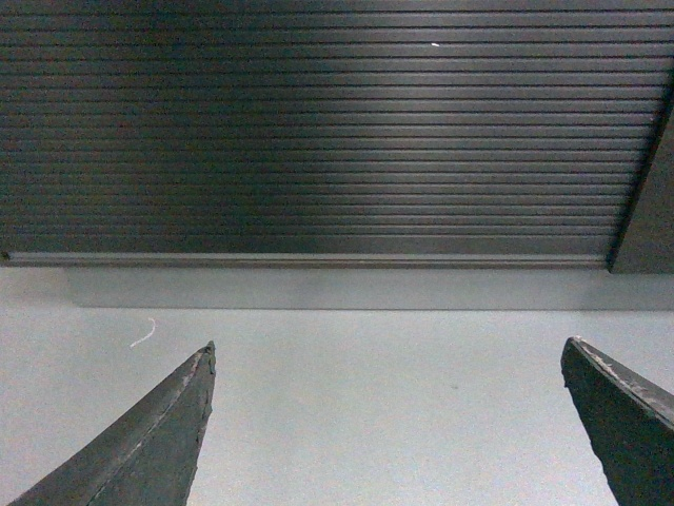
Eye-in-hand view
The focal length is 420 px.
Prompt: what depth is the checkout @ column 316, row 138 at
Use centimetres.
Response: 78.5

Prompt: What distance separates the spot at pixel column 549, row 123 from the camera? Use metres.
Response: 0.768

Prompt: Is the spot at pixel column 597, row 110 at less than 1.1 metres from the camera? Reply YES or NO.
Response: YES

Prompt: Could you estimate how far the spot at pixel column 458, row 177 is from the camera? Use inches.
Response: 32.1

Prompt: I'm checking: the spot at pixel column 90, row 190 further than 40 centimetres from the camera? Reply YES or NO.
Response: YES

